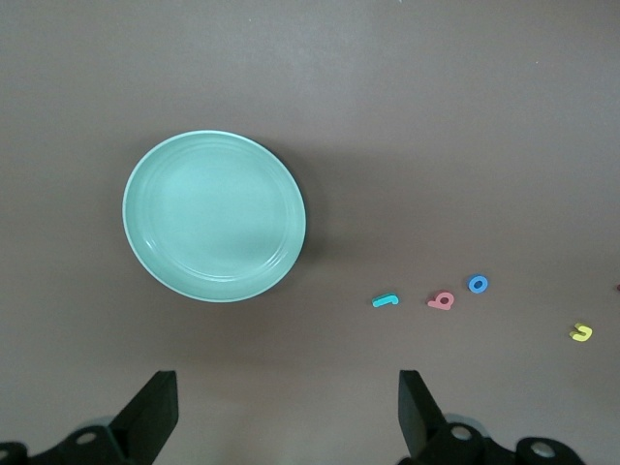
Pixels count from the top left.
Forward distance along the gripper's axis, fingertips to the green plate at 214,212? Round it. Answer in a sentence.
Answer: Along the tool axis, the green plate at 214,212 sits beyond the tool tip by 27 cm.
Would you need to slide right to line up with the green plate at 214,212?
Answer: no
